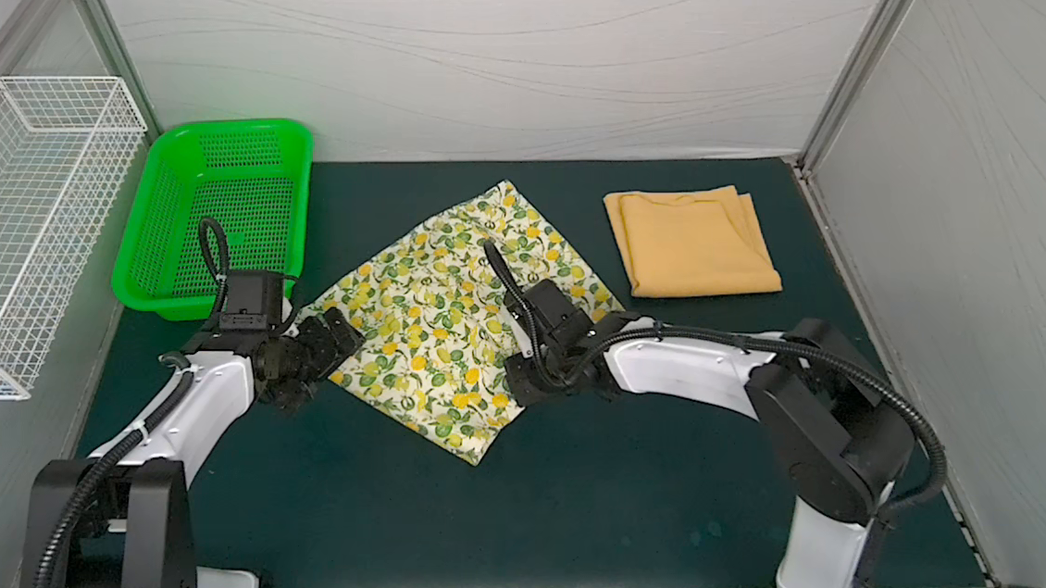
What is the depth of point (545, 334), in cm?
75.5
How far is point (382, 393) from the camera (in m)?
0.927
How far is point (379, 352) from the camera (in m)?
0.972
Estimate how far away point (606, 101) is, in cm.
118.3
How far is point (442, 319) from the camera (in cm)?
100.9
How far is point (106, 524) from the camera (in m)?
0.468
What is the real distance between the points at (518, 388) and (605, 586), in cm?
24.5
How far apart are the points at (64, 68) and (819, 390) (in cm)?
102.2
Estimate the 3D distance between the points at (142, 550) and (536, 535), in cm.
53.7
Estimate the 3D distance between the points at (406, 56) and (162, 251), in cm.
50.1
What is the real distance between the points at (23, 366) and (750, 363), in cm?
62.4
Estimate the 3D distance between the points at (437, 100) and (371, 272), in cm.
31.5
